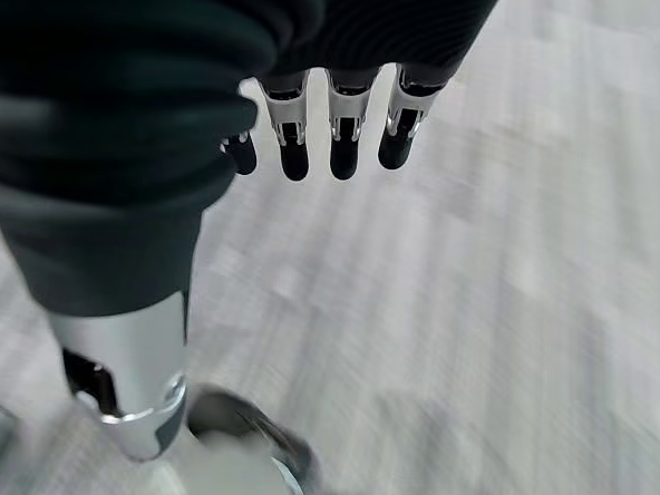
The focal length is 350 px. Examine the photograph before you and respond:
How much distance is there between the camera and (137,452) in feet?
0.279

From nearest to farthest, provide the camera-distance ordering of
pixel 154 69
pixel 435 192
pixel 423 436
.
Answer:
pixel 154 69, pixel 423 436, pixel 435 192

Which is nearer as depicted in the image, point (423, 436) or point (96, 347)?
point (96, 347)

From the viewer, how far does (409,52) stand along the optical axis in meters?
0.087

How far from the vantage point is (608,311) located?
1.814 ft

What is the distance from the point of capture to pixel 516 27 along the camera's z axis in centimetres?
87.0

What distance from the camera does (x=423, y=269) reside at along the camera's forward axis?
1.902ft

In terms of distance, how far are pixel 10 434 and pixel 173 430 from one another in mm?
568

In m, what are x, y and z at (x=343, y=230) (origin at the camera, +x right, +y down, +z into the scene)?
(0.023, -0.030, 0.609)

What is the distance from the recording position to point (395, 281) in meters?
0.568

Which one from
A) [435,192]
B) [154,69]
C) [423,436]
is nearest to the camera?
[154,69]

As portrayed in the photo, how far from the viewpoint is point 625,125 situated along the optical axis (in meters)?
0.727

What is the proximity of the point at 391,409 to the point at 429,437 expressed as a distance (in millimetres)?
58

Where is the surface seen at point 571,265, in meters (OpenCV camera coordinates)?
(0.389, 0.030, 0.588)

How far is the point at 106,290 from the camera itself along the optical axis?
0.051 meters

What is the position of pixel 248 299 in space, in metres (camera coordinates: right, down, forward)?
(-0.130, 0.082, 0.548)

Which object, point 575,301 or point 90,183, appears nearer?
point 90,183

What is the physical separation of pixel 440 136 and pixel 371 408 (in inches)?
20.61

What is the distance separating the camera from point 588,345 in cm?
52.9

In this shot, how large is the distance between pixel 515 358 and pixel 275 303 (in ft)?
1.183

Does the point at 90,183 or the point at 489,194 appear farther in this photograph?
the point at 489,194

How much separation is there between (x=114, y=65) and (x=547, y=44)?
105.3 centimetres

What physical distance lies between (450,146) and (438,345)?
0.390 meters
